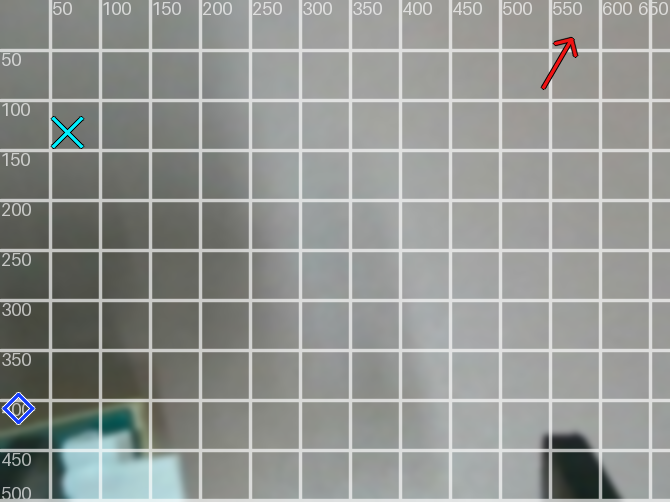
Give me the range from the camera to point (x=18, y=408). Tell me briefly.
I'd say 0.258 m.

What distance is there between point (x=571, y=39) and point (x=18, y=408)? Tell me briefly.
Looks like 0.216 m.

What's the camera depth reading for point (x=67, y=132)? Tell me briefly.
That's 0.263 m.

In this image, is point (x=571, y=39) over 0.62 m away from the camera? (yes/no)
No

